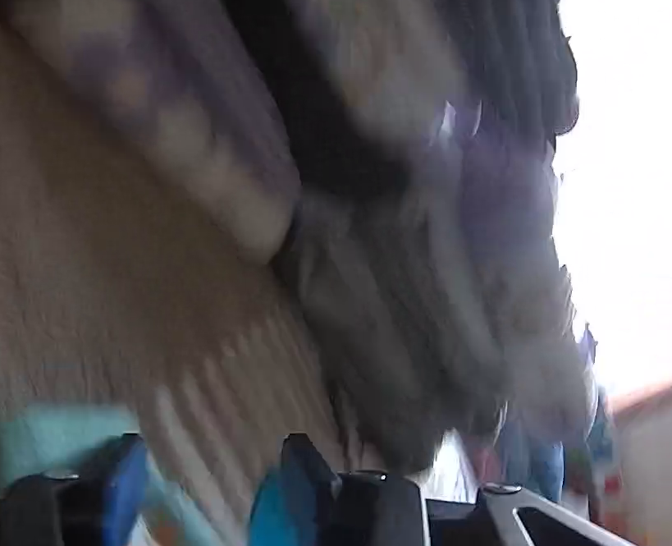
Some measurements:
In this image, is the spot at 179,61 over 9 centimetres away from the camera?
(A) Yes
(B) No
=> (A) Yes
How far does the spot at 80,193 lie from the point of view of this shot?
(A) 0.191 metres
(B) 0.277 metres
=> (A) 0.191 metres
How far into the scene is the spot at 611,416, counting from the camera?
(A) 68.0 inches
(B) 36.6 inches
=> (A) 68.0 inches
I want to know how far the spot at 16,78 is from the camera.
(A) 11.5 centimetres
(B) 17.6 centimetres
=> (B) 17.6 centimetres
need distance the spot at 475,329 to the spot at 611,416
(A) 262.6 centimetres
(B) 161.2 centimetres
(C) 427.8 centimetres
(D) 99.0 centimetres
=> (B) 161.2 centimetres
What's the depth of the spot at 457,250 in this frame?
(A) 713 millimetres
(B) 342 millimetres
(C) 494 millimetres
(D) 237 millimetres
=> (B) 342 millimetres
